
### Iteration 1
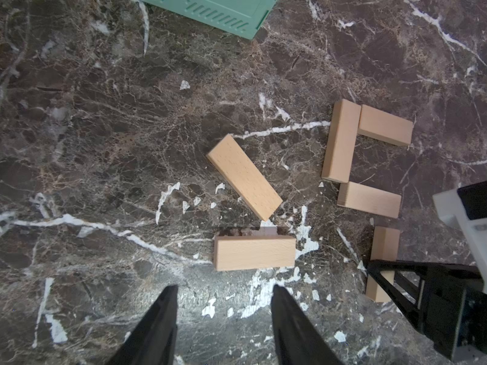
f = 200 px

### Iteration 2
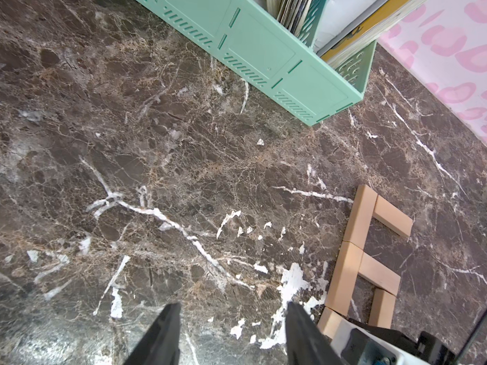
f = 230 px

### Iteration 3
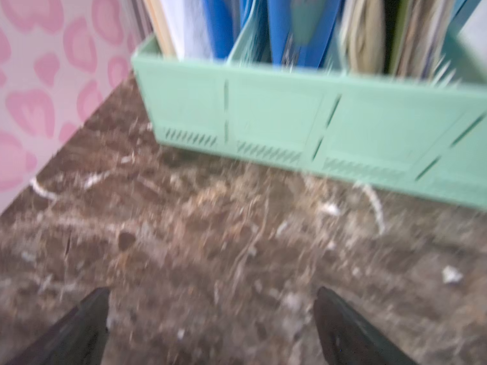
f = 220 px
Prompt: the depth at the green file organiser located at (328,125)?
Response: 7.2 in

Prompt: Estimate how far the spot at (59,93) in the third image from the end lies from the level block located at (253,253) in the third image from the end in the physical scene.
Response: 8.8 in

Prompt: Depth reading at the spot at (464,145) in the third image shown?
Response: 6.8 in

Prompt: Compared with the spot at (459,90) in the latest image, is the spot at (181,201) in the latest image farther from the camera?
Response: Yep

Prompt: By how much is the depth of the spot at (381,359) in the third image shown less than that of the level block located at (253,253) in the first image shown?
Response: 5.8 in

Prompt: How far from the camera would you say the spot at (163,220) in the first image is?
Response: 7.6 in

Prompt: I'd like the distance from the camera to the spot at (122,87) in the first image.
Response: 7.0 in

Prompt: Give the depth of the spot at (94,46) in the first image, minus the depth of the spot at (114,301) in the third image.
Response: 1.0 in

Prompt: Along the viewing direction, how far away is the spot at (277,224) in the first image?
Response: 9.4 in

